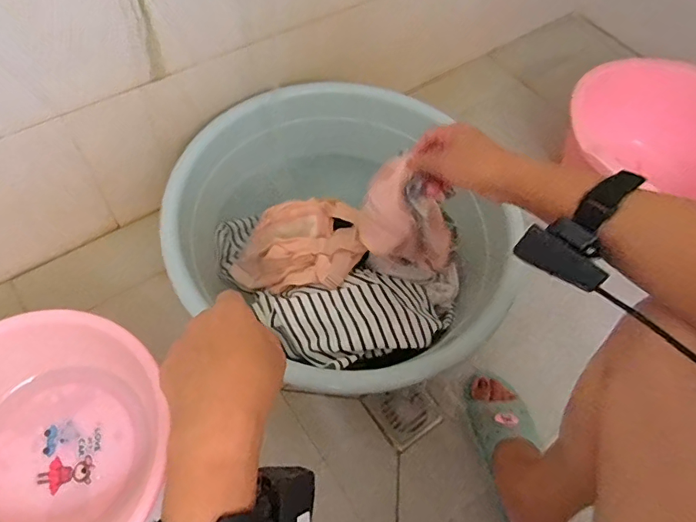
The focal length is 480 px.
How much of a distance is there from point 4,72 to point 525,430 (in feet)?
2.868

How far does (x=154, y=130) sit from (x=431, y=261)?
1.625 feet

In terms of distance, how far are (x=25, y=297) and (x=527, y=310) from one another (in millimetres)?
904

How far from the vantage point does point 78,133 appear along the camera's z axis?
26.84 inches

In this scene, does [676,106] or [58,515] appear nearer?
[58,515]

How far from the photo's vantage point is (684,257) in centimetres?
38.3

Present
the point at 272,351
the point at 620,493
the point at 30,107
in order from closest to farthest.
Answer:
the point at 272,351 → the point at 620,493 → the point at 30,107

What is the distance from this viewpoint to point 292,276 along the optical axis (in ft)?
2.573

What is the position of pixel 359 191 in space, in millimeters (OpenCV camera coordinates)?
(19, -141, 964)

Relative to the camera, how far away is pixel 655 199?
0.392 metres

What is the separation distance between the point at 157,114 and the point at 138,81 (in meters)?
0.073

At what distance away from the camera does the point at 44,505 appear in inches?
25.79

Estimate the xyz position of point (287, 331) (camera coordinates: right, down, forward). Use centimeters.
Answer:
(-9.3, 10.4, 70.8)

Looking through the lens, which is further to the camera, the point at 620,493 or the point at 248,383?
the point at 620,493

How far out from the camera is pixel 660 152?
42.67 inches

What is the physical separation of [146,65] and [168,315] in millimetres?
401

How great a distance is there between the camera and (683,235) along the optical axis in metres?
0.381

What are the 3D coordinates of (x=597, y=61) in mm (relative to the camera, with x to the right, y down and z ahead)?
(618, -502, 1258)

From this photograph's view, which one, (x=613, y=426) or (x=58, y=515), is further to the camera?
(x=58, y=515)

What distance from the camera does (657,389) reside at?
424mm

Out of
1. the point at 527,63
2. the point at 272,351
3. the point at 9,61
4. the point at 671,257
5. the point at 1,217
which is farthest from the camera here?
the point at 527,63

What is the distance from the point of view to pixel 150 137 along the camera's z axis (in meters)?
0.773

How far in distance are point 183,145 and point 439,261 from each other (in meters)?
0.494
